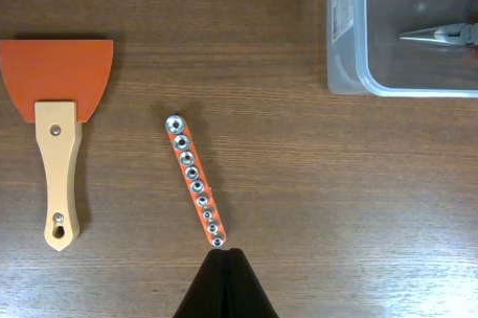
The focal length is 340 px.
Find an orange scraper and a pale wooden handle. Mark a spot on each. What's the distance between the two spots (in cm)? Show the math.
Orange scraper: pixel (54, 71), depth ≈ 28.9 cm
Pale wooden handle: pixel (57, 125), depth ≈ 28.9 cm
Offset across the image ≈ 4.6 cm
Depth offset = 28.9 − 28.9 = 0.0 cm
Distance = √(offset across the image² + depth offset²) = √(4.6² + 0.0²) = 4.6 cm
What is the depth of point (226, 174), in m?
0.311
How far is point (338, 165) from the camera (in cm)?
31.3
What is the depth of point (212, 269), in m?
0.080
